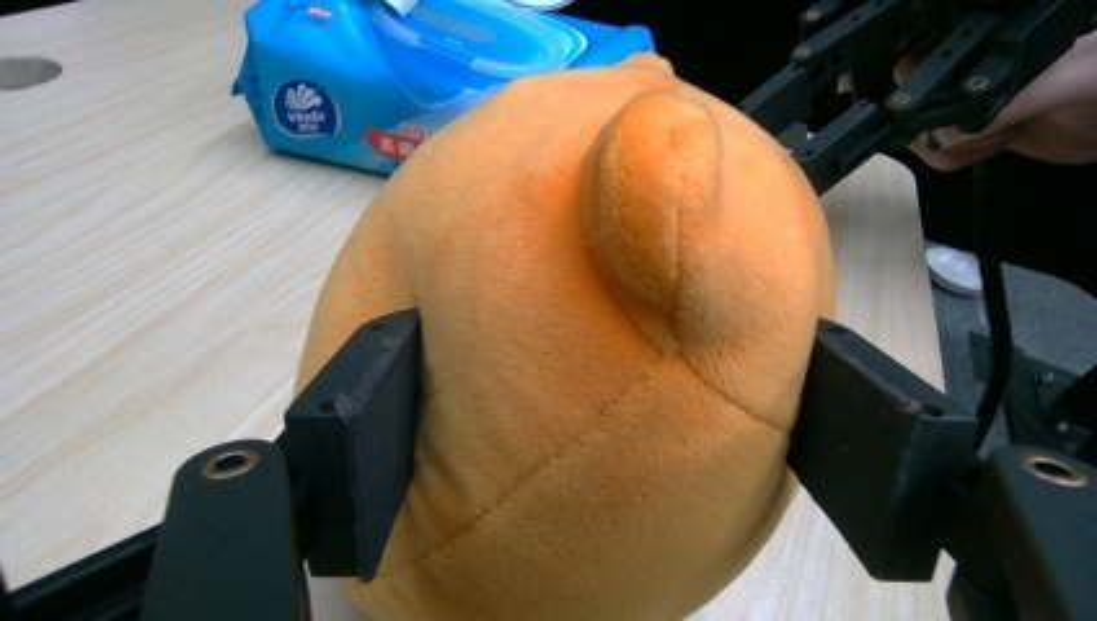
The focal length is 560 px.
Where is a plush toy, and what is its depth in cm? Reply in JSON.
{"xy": [591, 228], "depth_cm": 7.4}
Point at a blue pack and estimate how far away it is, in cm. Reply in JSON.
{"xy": [363, 71], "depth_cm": 25.0}
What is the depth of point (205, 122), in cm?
30.8
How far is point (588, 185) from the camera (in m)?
0.074
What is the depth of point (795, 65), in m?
0.236
